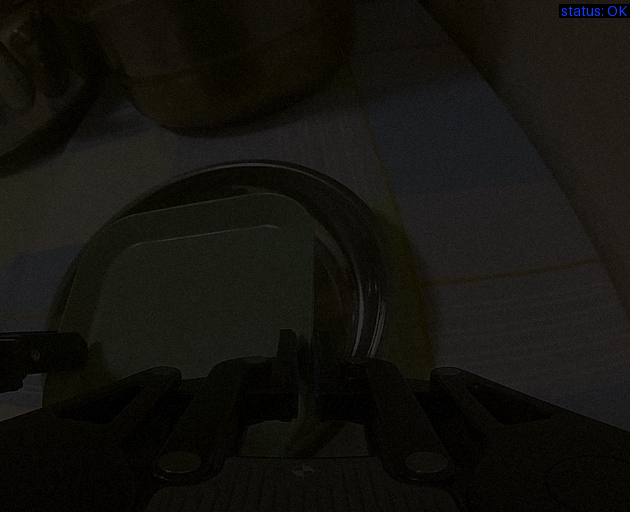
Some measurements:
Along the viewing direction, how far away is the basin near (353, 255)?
That's 21.1 cm.
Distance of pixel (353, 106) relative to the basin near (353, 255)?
The distance is about 18.9 cm.
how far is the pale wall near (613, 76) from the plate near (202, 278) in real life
Approximately 24.1 cm.
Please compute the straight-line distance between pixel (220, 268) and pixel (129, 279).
The distance is about 5.2 cm.
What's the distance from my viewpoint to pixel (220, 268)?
It's 18.8 cm away.
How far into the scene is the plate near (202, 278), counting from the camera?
18.8 cm or so.
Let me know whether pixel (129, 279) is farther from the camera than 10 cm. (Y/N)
Y
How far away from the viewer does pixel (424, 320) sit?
The depth is 21.8 cm.
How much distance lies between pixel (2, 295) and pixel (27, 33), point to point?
About 31.0 cm, straight-line.
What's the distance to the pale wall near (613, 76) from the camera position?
Maybe 17.1 cm.
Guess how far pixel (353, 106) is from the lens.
Roughly 34.8 cm from the viewpoint.
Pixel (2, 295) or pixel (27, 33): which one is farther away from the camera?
Pixel (27, 33), it's more distant.
